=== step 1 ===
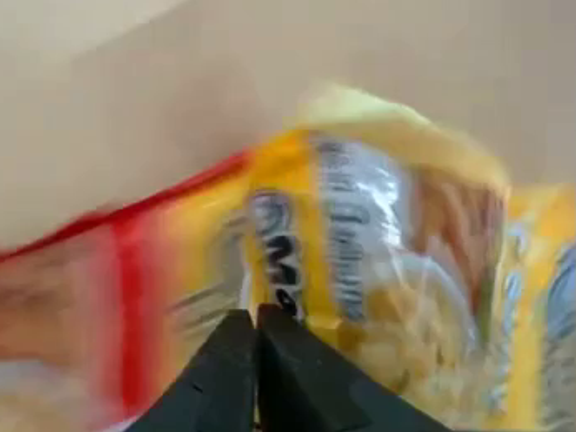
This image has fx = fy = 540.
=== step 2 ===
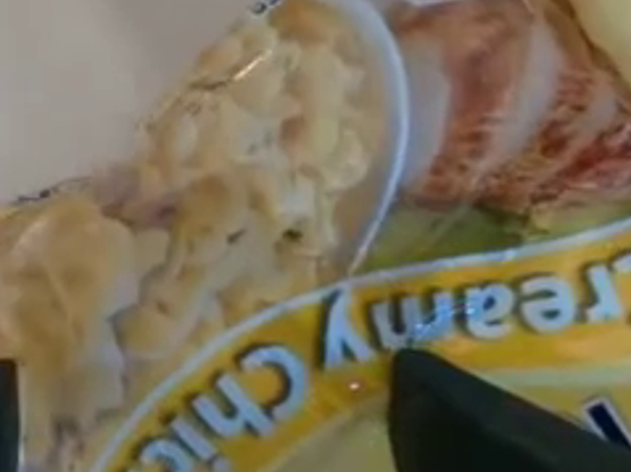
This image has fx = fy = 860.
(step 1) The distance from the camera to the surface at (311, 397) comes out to 0.07 meters.
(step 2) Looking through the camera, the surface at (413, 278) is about 0.10 meters away.
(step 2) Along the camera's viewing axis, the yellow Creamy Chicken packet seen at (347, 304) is 0.10 meters out.
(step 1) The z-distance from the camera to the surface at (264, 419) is 0.09 meters.
